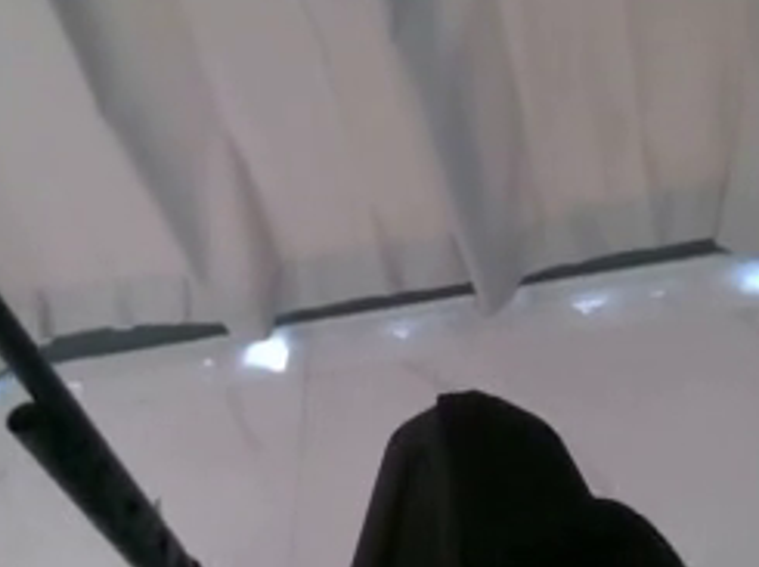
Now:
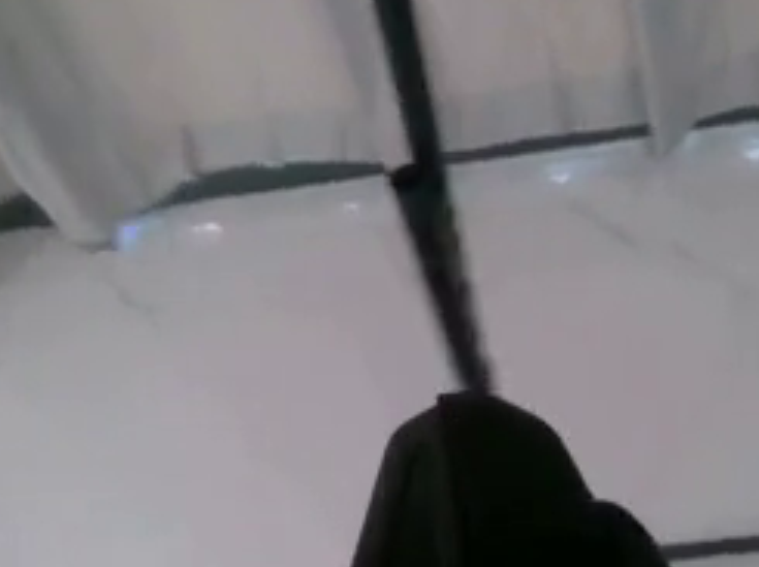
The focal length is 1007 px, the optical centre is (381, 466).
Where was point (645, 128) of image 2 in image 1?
[470, 286]
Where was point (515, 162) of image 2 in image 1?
[356, 320]
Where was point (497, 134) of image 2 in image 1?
[332, 294]
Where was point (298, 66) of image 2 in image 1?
[131, 238]
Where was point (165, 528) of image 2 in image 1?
out of view
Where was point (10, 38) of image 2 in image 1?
out of view
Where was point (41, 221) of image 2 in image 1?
out of view
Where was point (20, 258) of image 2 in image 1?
out of view
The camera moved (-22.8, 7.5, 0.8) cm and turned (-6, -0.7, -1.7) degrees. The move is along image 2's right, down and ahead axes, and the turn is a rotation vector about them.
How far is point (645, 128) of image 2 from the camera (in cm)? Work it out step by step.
In image 1: (470, 286)
Lens distortion: small
Without the rotation = (470, 286) rotated by (6, 0.7, 1.7) degrees = (492, 177)
Parallax in x = 492 - 645 = -153 px
Pixels from centre = 492 - 381 = 111 px
Depth = (focal length · move right - pixels from centre · move ahead) / parallax = (1007 · (-22.8) - 111 · 0.8) / (-153) = (-22959.6 - 88.8) / (-153) = -23048.4 / (-153) = 150.6 cm
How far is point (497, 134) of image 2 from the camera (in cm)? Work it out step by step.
In image 1: (332, 294)
Lens distortion: small
Without the rotation = (332, 294) rotated by (6, 0.7, 1.7) degrees = (350, 182)
Parallax in x = 350 - 497 = -147 px
Pixels from centre = 350 - 381 = -31 px
Depth = (focal length · move right - pixels from centre · move ahead) / parallax = (1007 · (-22.8) - (-31) · 0.8) / (-147) = (-22959.6 - (-24.8)) / (-147) = -22934.8 / (-147) = 156.0 cm
